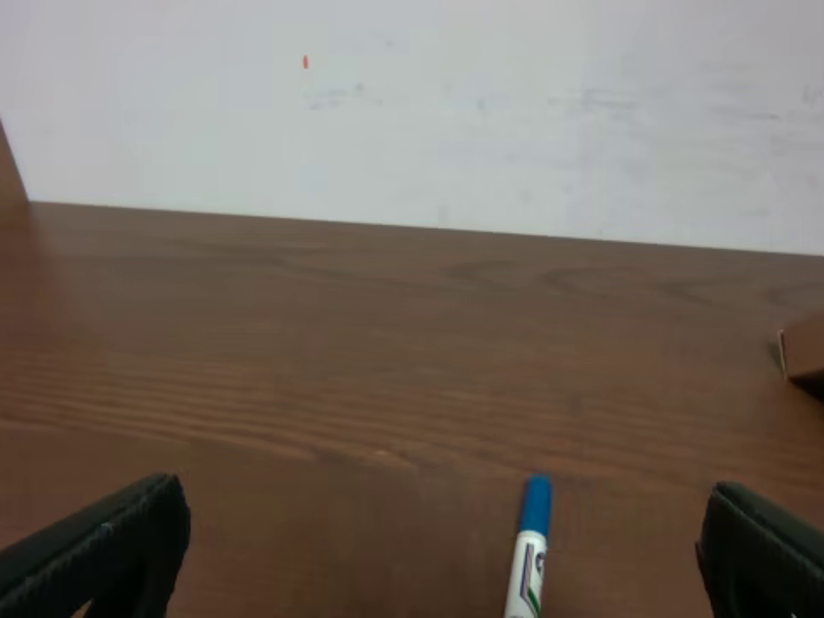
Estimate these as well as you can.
Measured along the approach axis, the fingertips are short of the blue cap by 0.160 m.
Centering the claw on the blue marker means moving it 0.043 m right and 0.146 m down.
I need to move sideways to line up with the blue cap, and the move is 0.053 m right.
The distance from the camera to the blue marker comes out to 0.267 m.
